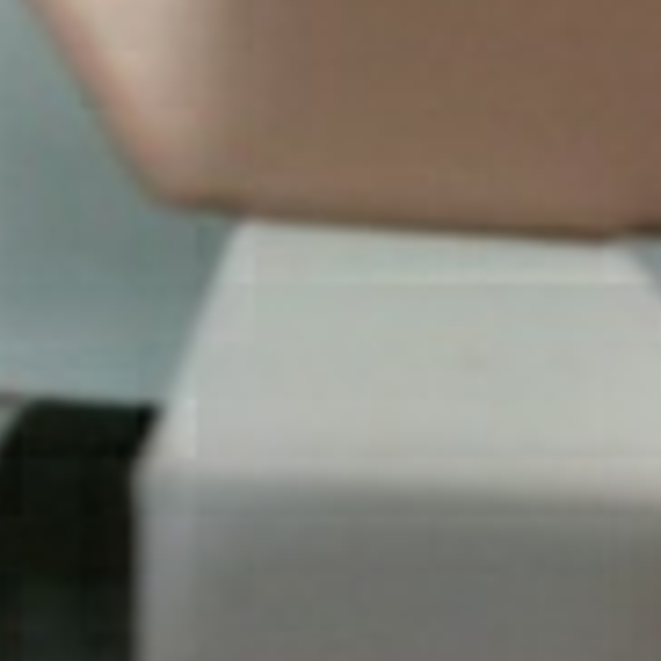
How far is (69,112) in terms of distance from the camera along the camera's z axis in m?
0.20

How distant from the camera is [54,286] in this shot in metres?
0.22

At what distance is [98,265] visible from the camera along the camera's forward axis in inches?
8.47

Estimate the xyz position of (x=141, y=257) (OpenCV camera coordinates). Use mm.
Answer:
(-36, -14, 215)

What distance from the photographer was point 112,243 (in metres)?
0.21

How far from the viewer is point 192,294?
218mm

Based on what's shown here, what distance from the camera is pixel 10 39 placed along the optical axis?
20.0cm

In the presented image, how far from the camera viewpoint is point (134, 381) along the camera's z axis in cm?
22.4

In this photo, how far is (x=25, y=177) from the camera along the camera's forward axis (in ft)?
0.69

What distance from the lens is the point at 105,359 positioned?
0.729ft

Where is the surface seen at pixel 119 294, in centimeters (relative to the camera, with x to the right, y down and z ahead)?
(-4.1, -0.7, 21.8)
